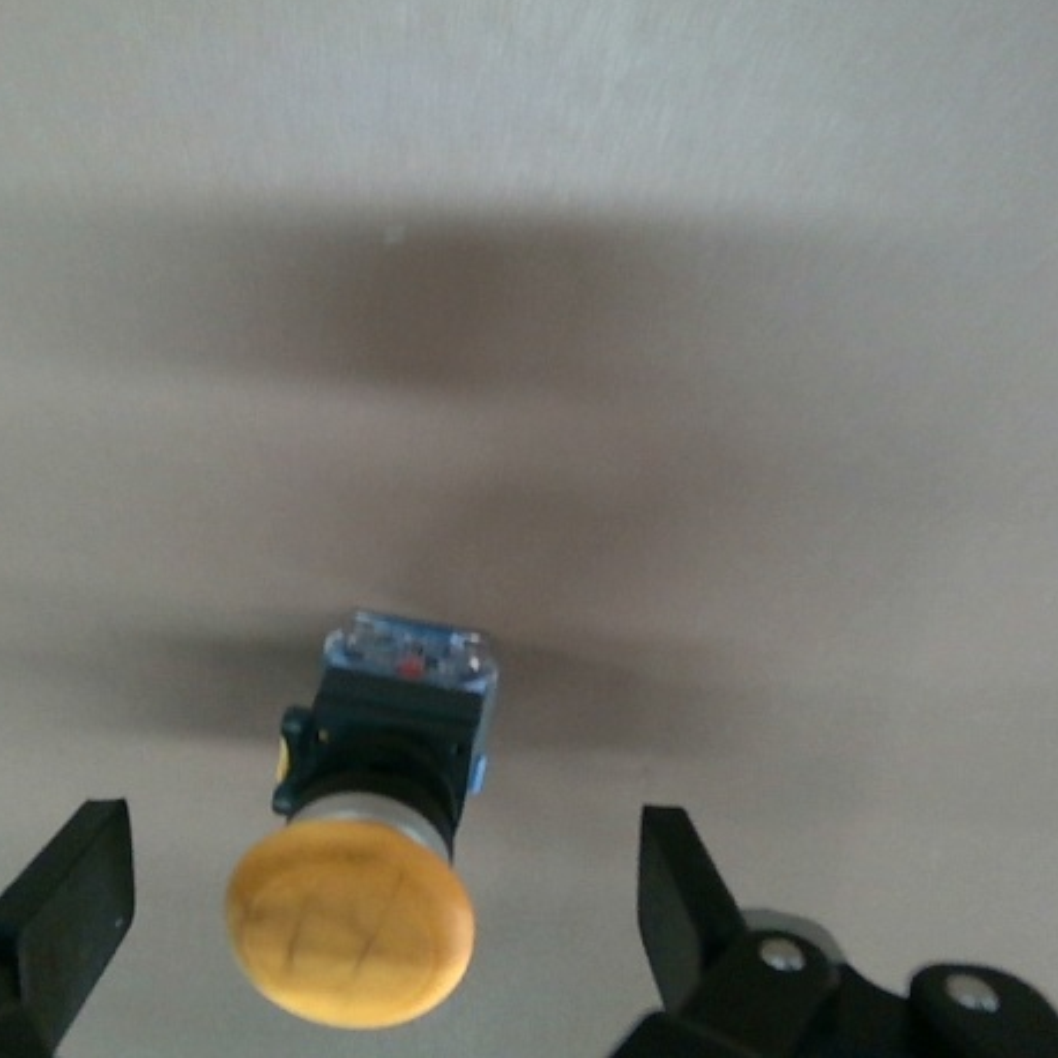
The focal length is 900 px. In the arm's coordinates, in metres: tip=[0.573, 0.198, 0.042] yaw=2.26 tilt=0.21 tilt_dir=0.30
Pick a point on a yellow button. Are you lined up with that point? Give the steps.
Yellow button: at (347, 918)
Going straight down, the gripper lands at: (395, 832)
Gap right in the picture ≈ -0.003 m
Gap up in the picture ≈ 0.009 m, after correcting for the viewing angle (in raw pixels, the point is below the landing spot)
Picture right, in the arm's axes = (cos(yaw), sin(yaw)) = (cos(2.26), sin(2.26)) = (-0.636, 0.772)
Picture up, in the arm's axes = (-sin(yaw), cos(yaw)) = (-0.772, -0.636)
Move = gap right * picture right + gap up * picture up = -0.003 * (-0.636, 0.772) + 0.009 * (-0.772, -0.636) = (-0.005, -0.008) m
Goal = tip + move = (0.573, 0.198) + (-0.005, -0.008) = (0.568, 0.190) m
Length of the move = sqrt((-0.005)^2 + (-0.008)^2) = 0.009 m
Lined up (within 0.02 m)? 0.009 < 0.02, so yes
